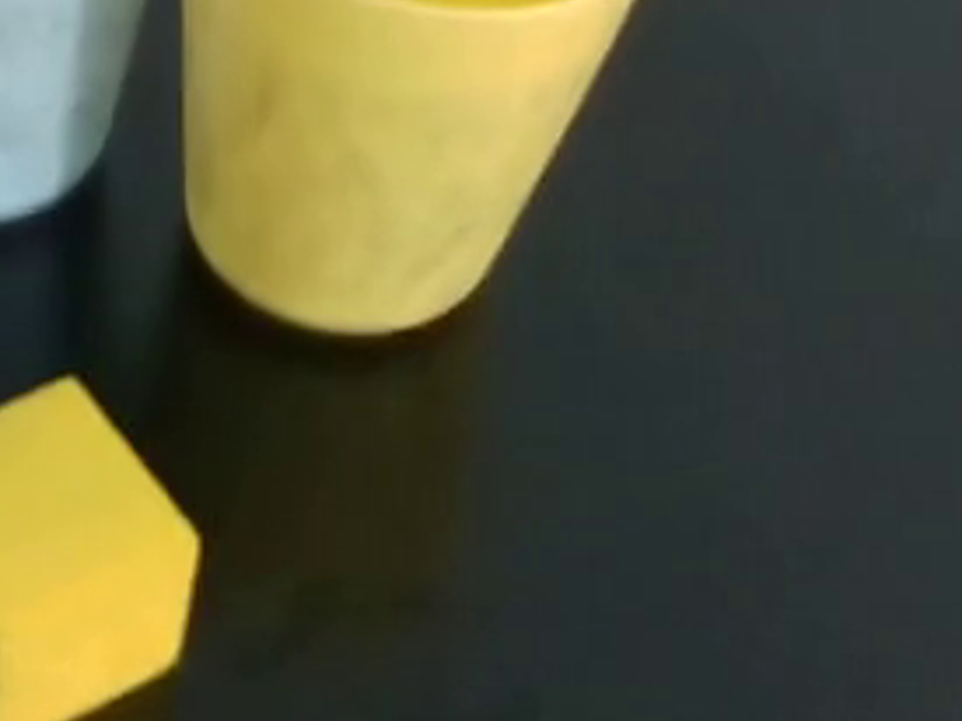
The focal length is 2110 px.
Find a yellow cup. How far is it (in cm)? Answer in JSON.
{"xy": [418, 43], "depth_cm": 31.9}
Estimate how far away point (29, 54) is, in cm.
35.6
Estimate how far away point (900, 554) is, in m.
0.376
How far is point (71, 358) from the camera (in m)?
0.378
